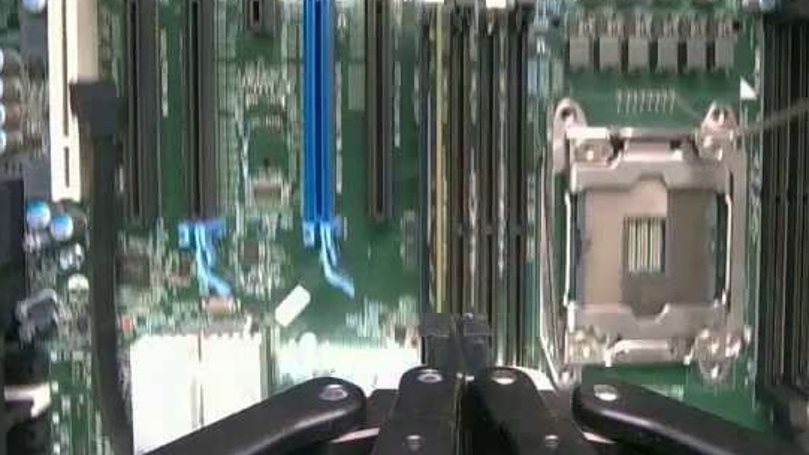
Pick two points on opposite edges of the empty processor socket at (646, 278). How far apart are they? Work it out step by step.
Physical span ≈ 8.4 cm
Endpoints: (644, 362), (651, 128)
Span in the image = √((651 − 644)² + (362 − 128)²) = 234 px
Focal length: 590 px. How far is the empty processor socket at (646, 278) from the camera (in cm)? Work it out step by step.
Depth = focal length × physical span ÷ span in the image = 590 × 8.4 ÷ 234 = 21.2 cm
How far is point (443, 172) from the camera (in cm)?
20.8
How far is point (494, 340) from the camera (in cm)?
20.9
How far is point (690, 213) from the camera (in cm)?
21.2
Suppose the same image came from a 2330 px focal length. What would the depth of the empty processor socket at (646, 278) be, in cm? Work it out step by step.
Depth = focal length × physical span ÷ span in the image = 2330 × 8.4 ÷ 234 = 83.6 cm
